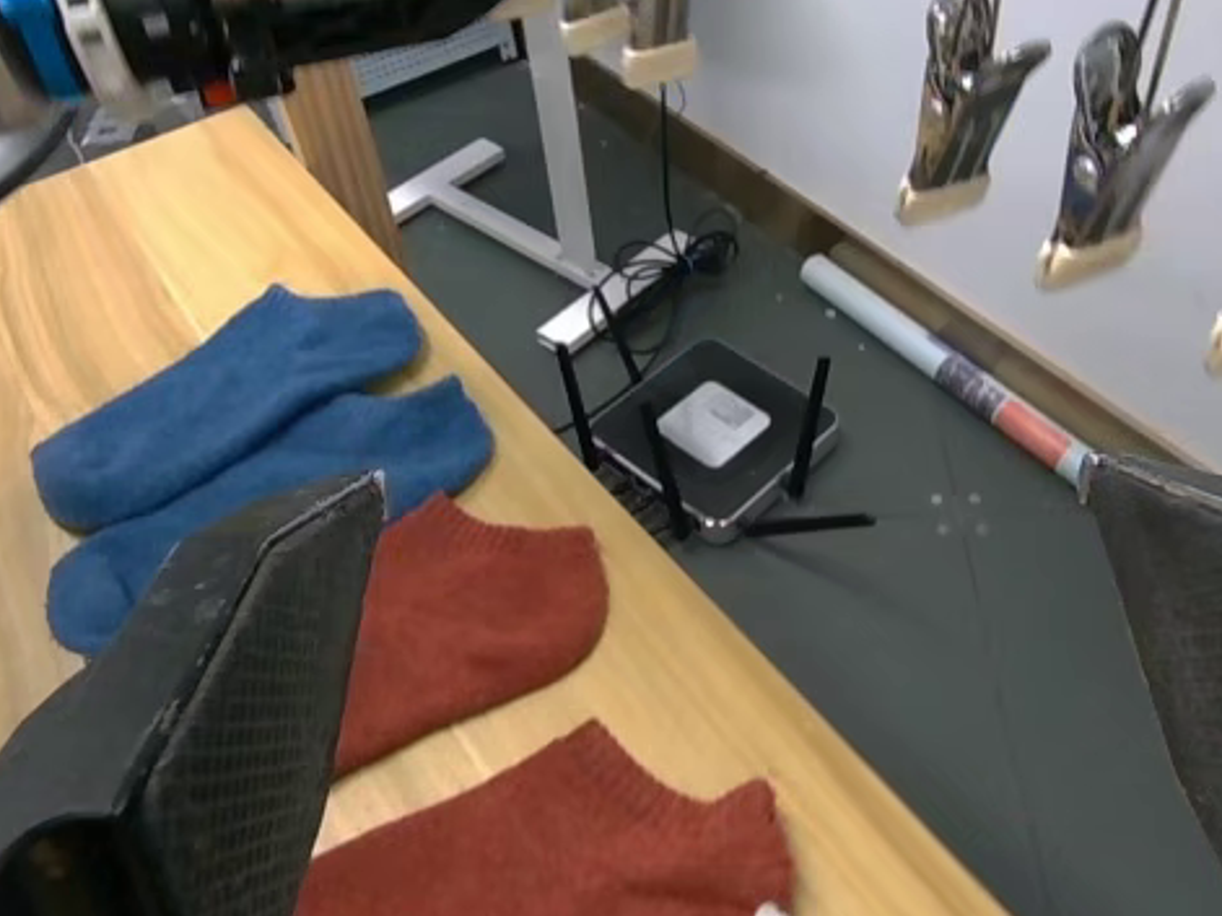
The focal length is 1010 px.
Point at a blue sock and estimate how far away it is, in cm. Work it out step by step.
Location: (297, 351)
Edges: (43, 496), (396, 293)
Size in pixels = √((396 - 43)² + (496 - 293)²) = 407 px
True size ≈ 17.7 cm
Depth = focal length × true size / size in pixels = 1010 × 17.7 / 407 = 43.9 cm
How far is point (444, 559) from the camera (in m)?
0.391
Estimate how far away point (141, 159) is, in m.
0.631
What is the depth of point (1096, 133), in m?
0.238
